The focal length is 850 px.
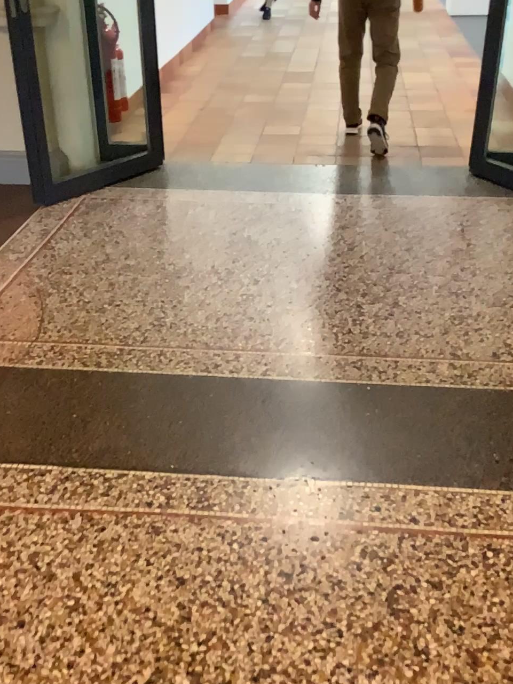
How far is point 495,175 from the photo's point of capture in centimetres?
473

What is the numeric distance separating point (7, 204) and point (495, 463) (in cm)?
304

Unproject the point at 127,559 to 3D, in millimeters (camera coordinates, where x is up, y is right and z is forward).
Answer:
(-533, -315, 2048)

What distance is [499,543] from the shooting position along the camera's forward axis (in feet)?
6.90

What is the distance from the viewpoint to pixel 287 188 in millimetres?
4609

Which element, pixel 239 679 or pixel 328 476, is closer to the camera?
pixel 239 679

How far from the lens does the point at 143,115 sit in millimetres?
4838

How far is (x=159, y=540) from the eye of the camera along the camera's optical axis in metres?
2.12

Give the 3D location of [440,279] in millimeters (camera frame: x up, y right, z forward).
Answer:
(260, 768, 3561)

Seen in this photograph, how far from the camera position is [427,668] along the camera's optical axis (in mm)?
1754

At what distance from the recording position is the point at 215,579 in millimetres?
1988

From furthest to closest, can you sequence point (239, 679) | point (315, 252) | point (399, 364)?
point (315, 252) > point (399, 364) > point (239, 679)

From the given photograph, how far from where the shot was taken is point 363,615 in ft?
6.19

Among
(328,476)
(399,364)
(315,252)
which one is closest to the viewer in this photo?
(328,476)

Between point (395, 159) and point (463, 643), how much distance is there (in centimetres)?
368

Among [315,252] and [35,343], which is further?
[315,252]

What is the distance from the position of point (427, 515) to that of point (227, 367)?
961 millimetres

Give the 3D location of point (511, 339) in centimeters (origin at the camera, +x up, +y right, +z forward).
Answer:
(1, 93, 308)

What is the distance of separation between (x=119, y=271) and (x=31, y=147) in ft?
3.61

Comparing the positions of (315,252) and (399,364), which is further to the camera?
(315,252)

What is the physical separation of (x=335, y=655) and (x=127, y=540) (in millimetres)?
620

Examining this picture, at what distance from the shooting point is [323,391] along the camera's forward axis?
9.05ft

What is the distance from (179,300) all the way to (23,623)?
1729 millimetres
